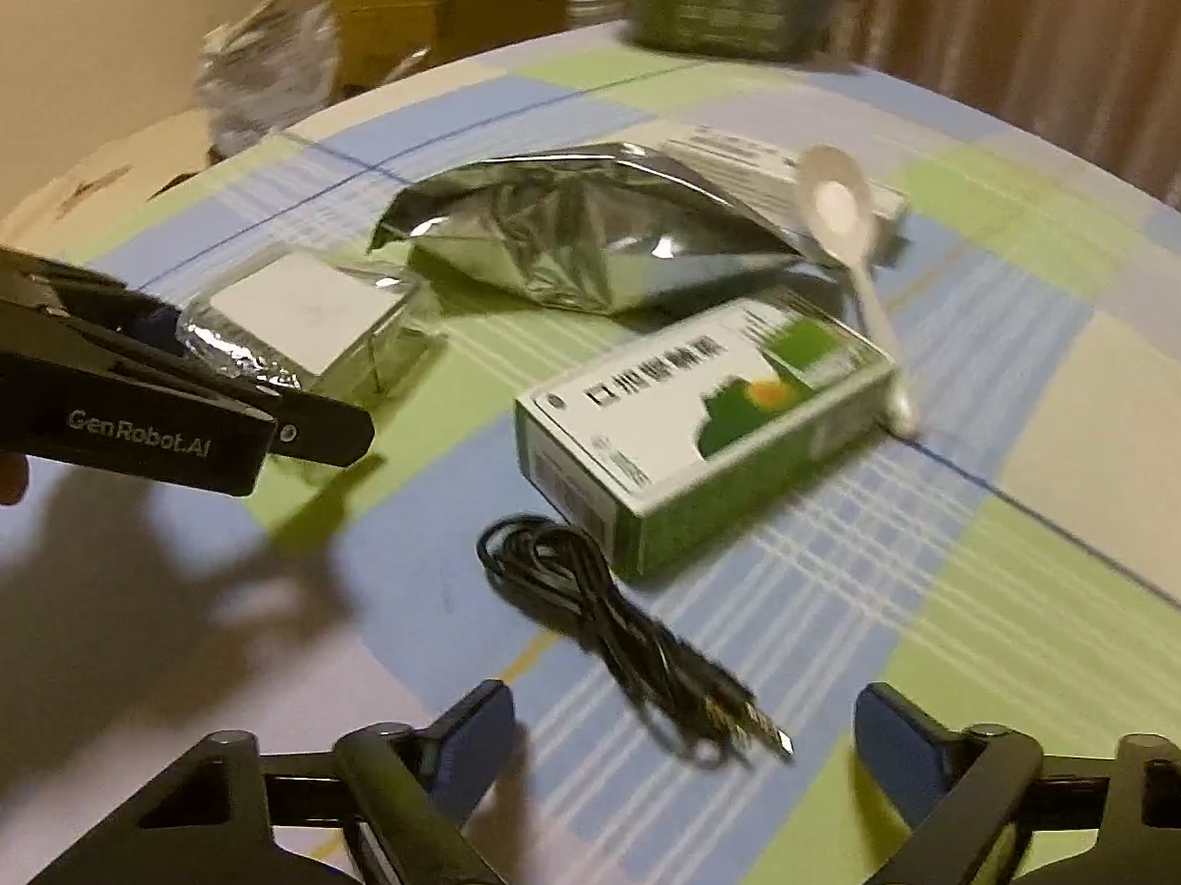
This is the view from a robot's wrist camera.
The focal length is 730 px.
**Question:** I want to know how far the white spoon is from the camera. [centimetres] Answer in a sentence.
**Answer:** The distance from the camera to the white spoon comes out to 30.5 cm.

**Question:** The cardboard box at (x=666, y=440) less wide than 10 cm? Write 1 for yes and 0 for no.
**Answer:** 1

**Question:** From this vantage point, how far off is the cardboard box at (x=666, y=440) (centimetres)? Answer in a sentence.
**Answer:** In camera coordinates, the cardboard box at (x=666, y=440) has a depth of 19.2 cm.

